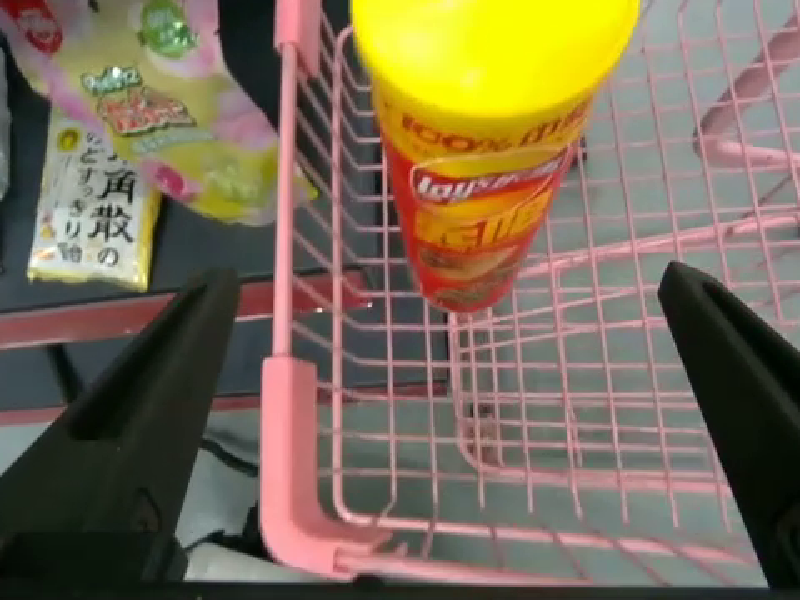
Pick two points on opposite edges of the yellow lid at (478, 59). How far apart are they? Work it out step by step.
True size ≈ 5.8 cm
Opposite edges: (364, 59), (617, 59)
Size in pixels = 617 - 364 = 253 px
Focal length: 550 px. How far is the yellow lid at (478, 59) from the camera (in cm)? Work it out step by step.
Distance from the camera = focal length · true size / size in pixels = 550 · 5.8 / 253 = 12.6 cm
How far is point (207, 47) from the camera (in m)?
0.316
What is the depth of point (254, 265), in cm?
48.0
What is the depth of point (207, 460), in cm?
100.4
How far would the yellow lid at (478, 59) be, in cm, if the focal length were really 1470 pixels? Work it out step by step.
Distance from the camera = focal length · true size / size in pixels = 1470 · 5.8 / 253 = 33.7 cm
